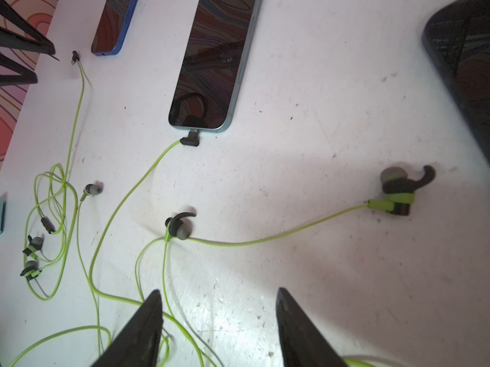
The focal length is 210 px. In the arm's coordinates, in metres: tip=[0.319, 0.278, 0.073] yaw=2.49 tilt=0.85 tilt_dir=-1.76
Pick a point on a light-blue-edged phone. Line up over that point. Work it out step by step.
Light-blue-edged phone: at (216, 63)
Spot straight below the gripper: (260, 281)
Offset right in the picture ~ -0.031 m
Offset up in the picture ~ 0.180 m
Picture right, in the arm's axes = (cos(yaw), sin(yaw)) = (cos(2.49), sin(2.49)) = (-0.795, 0.606)
Picture up, in the arm's axes = (-sin(yaw), cos(yaw)) = (-0.606, -0.795)
Move = offset right * picture right + offset up * picture up = -0.031 * (-0.795, 0.606) + 0.180 * (-0.606, -0.795) = (-0.084, -0.162) m
New position = tip + move = (0.319, 0.278) + (-0.084, -0.162) = (0.235, 0.116) m
Length of the move = sqrt((-0.084)**2 + (-0.162)**2) = 0.182 m
Already lined up (within 0.02 m)? 0.182 >= 0.02, so no
